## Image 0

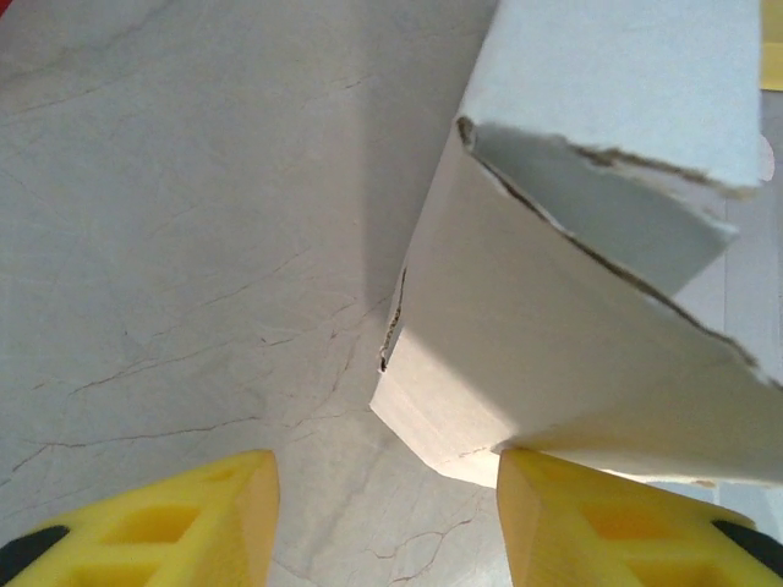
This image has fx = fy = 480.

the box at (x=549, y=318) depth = 5.9 cm
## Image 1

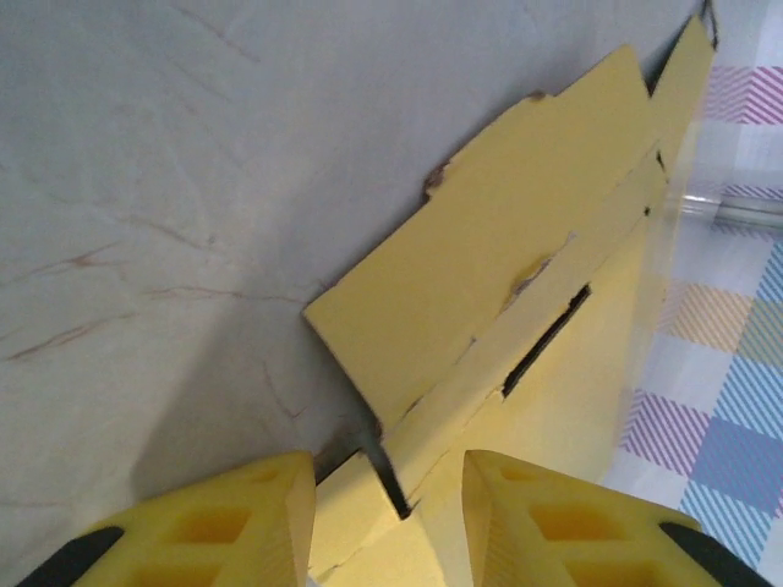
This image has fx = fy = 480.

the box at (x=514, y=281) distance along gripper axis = 4.9 cm
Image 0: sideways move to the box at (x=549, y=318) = 1.9 cm right
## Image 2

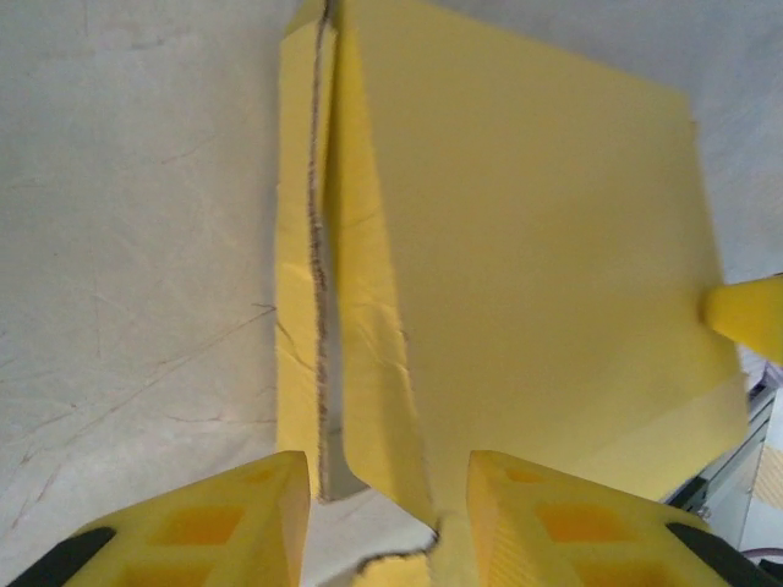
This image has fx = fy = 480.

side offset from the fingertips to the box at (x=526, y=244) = 4.2 cm right
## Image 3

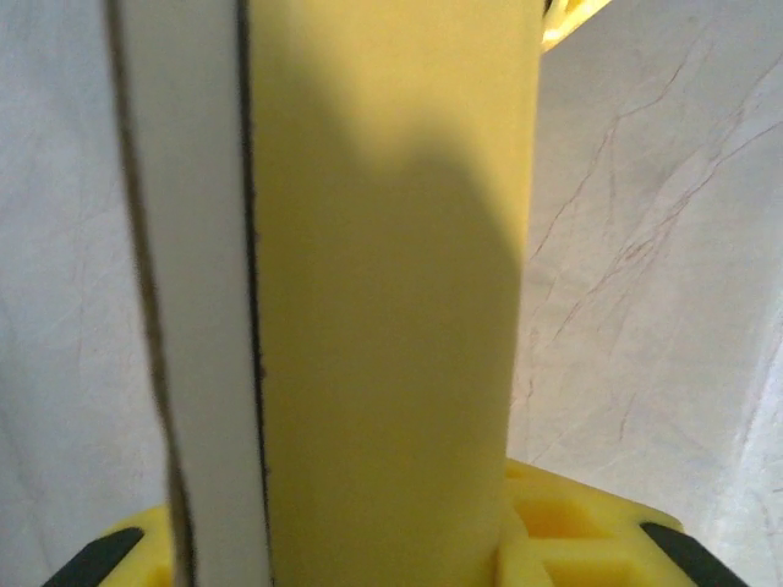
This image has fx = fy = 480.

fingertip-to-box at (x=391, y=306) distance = 4.9 cm
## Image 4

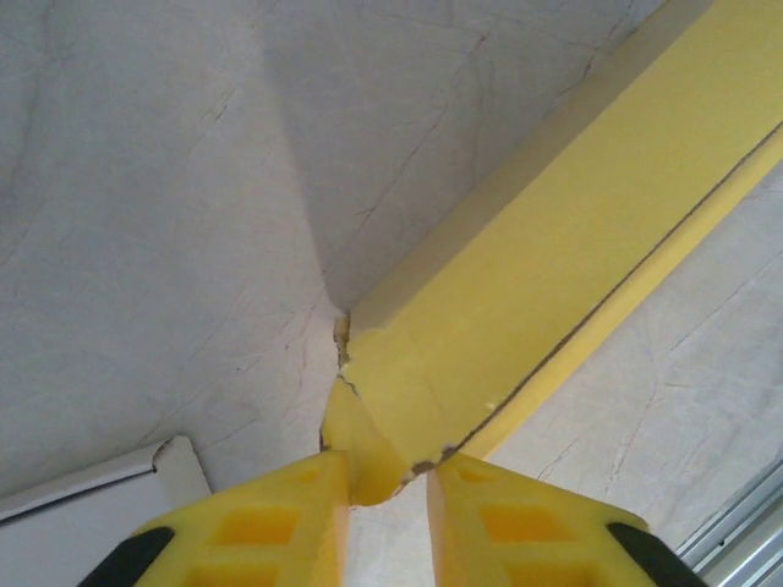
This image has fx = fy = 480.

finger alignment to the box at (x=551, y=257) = 3.2 cm right and 3.8 cm up
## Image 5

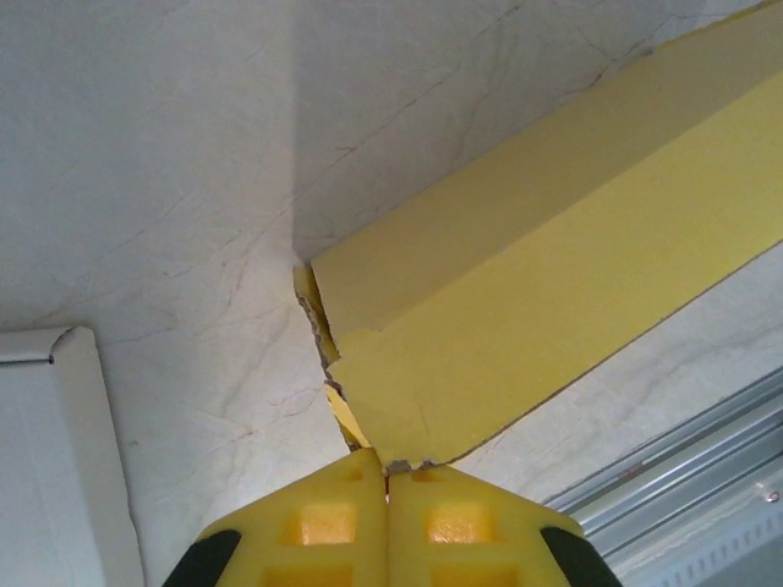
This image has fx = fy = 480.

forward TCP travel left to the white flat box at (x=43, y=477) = 7.2 cm
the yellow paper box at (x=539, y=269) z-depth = 9.9 cm
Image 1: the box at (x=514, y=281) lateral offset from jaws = 3.4 cm right
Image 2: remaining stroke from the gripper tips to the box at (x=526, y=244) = 6.8 cm
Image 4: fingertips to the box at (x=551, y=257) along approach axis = 2.0 cm
